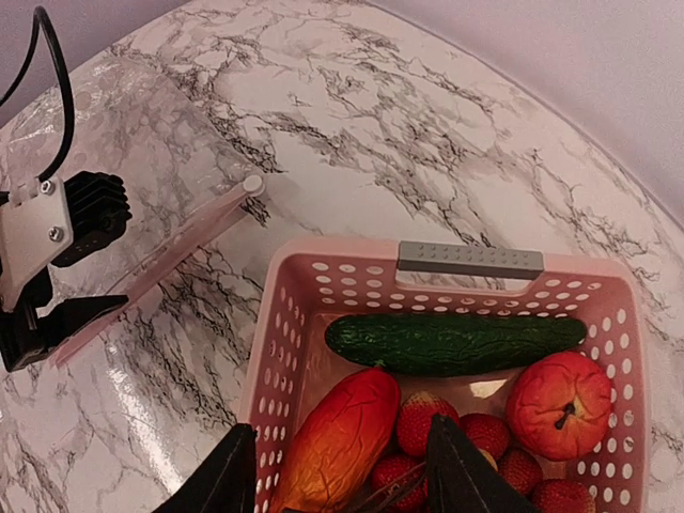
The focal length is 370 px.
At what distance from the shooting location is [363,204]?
0.983 ft

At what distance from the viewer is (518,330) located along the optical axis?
0.199 metres

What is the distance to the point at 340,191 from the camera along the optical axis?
30.7 centimetres

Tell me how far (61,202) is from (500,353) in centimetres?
24.9

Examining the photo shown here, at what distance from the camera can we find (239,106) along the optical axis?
374 millimetres

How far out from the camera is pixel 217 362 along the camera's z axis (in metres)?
0.250

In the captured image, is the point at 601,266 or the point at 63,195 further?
the point at 601,266

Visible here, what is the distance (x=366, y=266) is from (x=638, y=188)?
319 mm

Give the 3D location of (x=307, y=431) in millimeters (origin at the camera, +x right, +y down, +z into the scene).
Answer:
(-14, 94, 180)

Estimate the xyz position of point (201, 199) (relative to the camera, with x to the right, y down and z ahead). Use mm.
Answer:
(-120, -49, 319)

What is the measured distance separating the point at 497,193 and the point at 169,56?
0.480 meters

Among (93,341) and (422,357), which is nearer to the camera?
(422,357)

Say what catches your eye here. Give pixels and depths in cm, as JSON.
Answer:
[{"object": "pink basket", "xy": [289, 321], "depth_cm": 20.7}]

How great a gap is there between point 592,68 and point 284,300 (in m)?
0.375

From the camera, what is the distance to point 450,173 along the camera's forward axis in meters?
0.307

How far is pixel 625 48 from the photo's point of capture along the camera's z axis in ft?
0.771

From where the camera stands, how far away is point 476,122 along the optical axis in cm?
33.4

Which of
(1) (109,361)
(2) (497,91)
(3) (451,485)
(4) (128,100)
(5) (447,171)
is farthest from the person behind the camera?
(4) (128,100)
